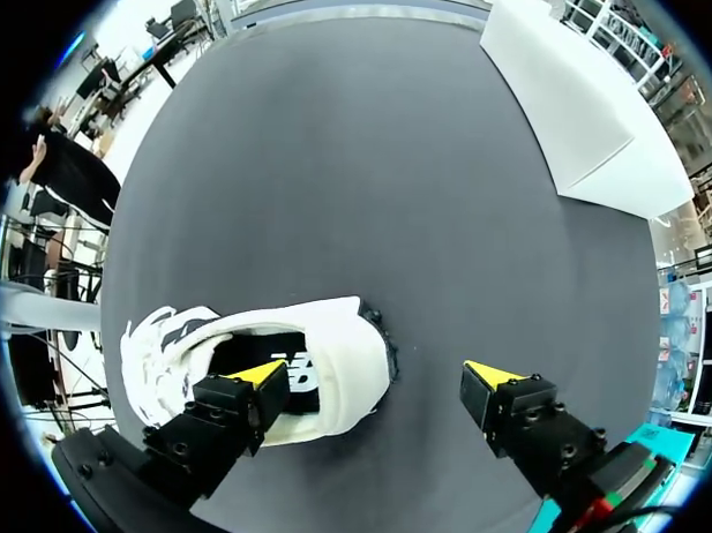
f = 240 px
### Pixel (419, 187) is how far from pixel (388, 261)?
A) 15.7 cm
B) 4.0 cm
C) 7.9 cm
C) 7.9 cm

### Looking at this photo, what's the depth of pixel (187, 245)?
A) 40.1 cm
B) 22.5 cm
B) 22.5 cm

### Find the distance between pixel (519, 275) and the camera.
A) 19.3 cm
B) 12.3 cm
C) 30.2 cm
A) 19.3 cm

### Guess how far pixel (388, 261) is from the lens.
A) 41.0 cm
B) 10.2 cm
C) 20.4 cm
C) 20.4 cm

